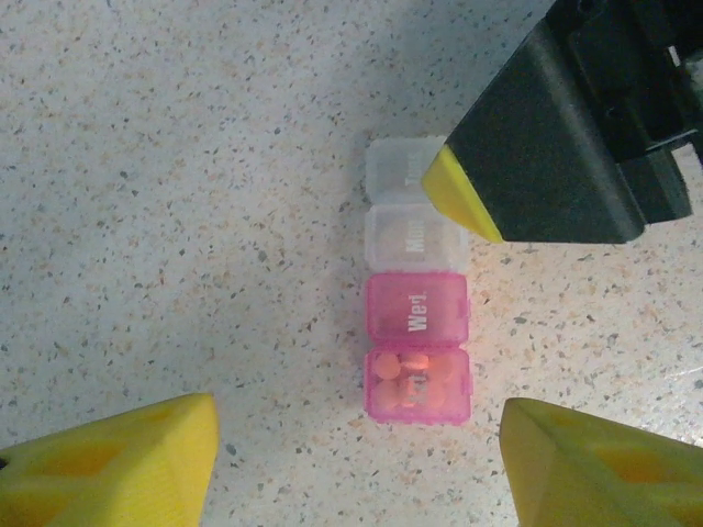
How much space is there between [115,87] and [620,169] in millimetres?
234

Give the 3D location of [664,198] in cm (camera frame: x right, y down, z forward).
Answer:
(7.8, -1.6, 10.6)

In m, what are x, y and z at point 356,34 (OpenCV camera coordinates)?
(0.003, -0.116, 0.217)

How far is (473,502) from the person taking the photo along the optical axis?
0.172m

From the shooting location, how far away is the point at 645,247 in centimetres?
18.5

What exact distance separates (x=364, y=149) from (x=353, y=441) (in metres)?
0.132

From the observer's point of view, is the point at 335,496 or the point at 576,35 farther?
the point at 335,496

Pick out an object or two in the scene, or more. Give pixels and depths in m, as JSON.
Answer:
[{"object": "speckled table", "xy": [166, 166], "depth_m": 0.211}, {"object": "containers", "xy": [417, 318], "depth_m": 0.167}]

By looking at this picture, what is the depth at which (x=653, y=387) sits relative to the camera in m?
0.174

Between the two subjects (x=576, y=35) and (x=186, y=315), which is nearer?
(x=576, y=35)

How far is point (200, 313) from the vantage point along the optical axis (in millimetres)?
196

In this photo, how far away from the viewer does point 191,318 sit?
19.6 centimetres

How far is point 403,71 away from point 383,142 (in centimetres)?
4.4

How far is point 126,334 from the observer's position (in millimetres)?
197

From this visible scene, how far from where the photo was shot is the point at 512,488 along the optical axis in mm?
90

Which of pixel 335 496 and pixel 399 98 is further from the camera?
pixel 399 98

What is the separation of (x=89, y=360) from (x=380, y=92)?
0.187 meters

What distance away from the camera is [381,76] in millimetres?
211
